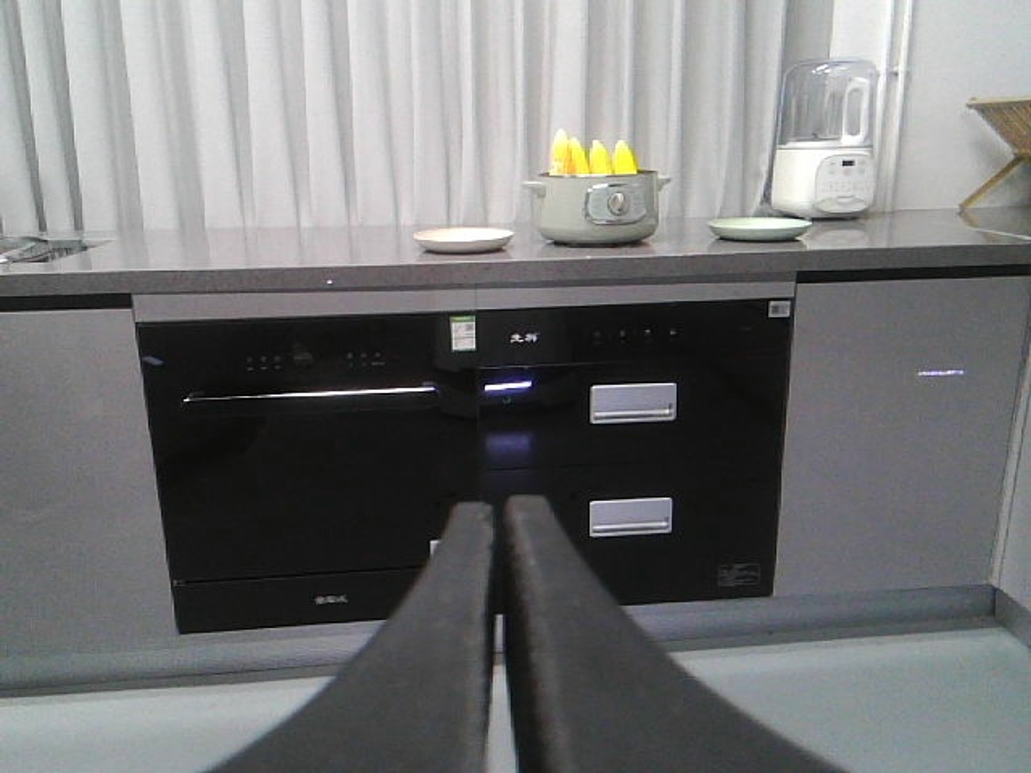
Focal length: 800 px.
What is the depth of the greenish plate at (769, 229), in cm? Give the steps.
Actual size ≈ 17.9 cm
Endpoints: (711, 229), (807, 229)
Size in the image = 807 − 711 = 96 px
Depth = focal length × actual size ÷ size in the image = 800 × 17.9 ÷ 96 = 149.2 cm
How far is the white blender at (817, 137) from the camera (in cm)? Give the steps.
Actual size ≈ 23.2 cm
Endpoints: (775, 136), (874, 139)
Size in the image = √((874 − 775)² + (139 − 136)²) = 99 px
Depth = focal length × actual size ÷ size in the image = 800 × 23.2 ÷ 99 = 187.5 cm
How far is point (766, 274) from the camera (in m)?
1.456
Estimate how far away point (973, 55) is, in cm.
199.8
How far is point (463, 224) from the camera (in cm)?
200.5
